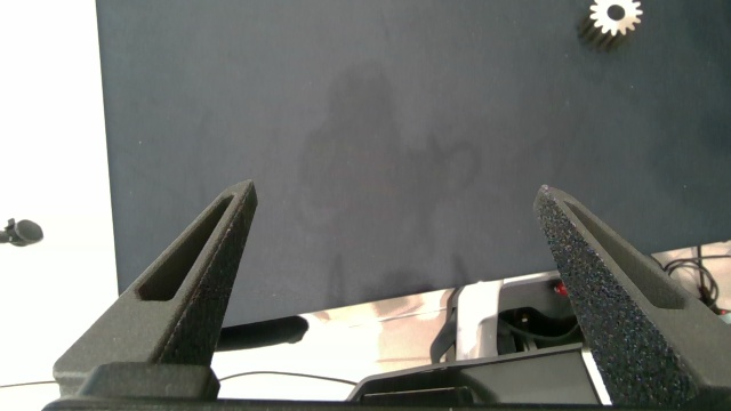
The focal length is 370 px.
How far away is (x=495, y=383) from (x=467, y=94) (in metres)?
0.256

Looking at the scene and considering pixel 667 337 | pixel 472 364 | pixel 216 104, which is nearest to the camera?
pixel 667 337

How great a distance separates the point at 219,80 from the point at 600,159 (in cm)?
35.9

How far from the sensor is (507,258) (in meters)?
0.322

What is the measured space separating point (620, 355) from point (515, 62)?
0.317 m

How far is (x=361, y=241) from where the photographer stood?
332 mm

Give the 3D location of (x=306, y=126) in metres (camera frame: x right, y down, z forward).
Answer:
(-0.055, -0.074, 0.347)

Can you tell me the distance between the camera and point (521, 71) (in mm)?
339

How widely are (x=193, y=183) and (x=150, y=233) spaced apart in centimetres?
6.2

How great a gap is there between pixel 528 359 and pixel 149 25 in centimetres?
47.8

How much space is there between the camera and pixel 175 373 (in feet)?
0.199

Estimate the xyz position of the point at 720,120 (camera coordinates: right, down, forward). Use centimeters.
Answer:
(30.9, -7.4, 32.0)

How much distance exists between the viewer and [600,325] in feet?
0.296

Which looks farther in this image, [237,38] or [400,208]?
[237,38]

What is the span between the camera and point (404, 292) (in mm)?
325

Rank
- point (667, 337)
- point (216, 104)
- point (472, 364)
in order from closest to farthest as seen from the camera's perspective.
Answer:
point (667, 337) → point (472, 364) → point (216, 104)

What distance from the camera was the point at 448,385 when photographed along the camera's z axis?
0.314 meters

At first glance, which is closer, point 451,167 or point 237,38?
point 451,167

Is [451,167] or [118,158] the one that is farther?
[118,158]

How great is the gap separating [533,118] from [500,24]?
9.5 centimetres

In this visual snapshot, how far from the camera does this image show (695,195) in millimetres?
316

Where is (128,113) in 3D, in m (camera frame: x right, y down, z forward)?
(-0.232, -0.090, 0.360)

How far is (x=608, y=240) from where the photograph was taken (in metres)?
0.097
